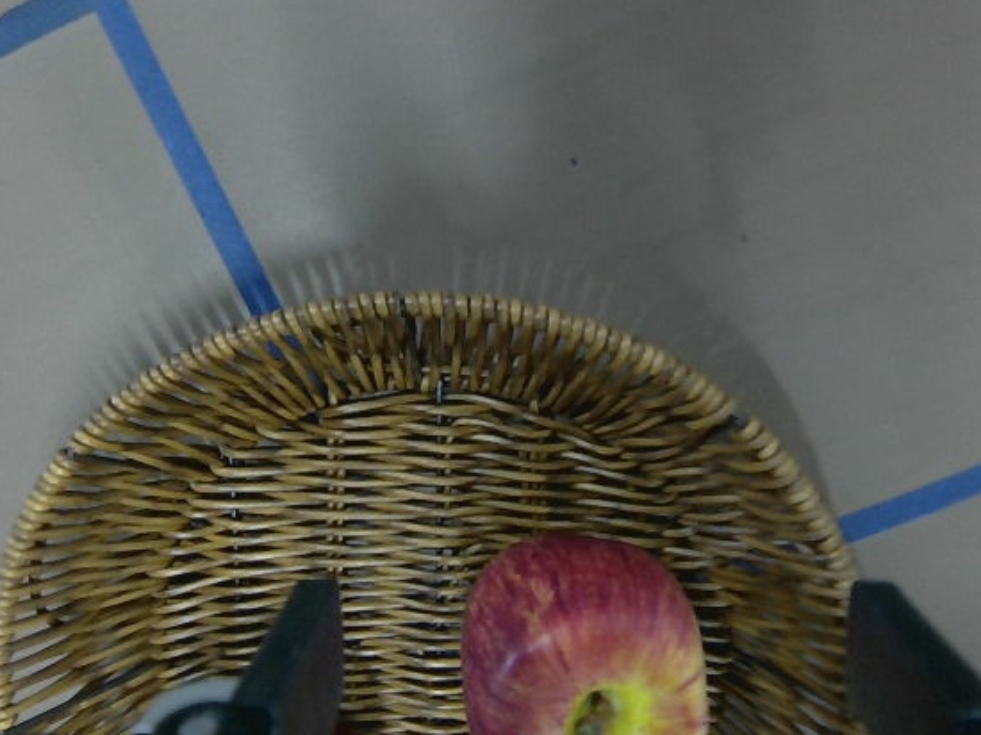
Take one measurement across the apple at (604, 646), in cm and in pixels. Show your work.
True span ≈ 6.2 cm
Edges: (462, 646), (701, 646)
Apparent span = 701 - 462 = 239 px
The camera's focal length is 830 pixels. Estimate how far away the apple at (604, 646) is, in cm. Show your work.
Distance from the camera = focal length × true span / apparent span = 830 × 6.2 / 239 = 21.5 cm
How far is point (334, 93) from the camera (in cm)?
24.0
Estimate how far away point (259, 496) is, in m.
0.263
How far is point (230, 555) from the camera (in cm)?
26.3
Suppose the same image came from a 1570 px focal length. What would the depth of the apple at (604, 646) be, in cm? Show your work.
Distance from the camera = focal length × true span / apparent span = 1570 × 6.2 / 239 = 40.7 cm
